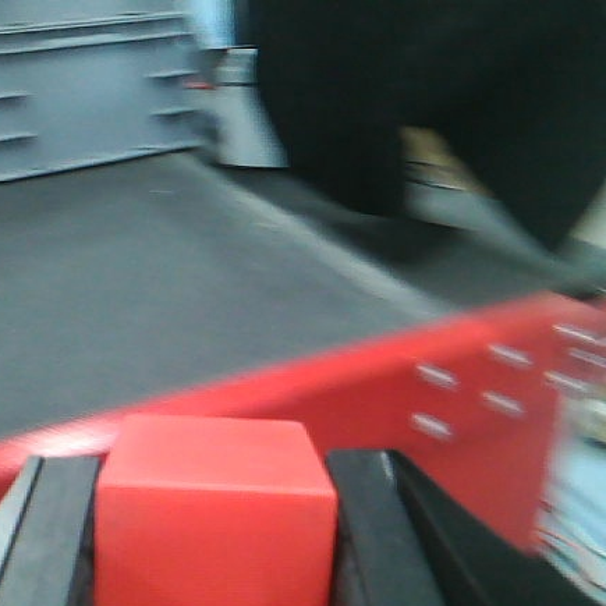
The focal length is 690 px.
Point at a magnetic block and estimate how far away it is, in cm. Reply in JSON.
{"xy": [218, 509], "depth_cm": 9.3}
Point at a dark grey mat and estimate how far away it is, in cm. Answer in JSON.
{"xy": [39, 308], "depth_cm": 76.6}
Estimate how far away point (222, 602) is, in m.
0.096
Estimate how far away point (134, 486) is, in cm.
9.3
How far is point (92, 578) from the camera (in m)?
0.094
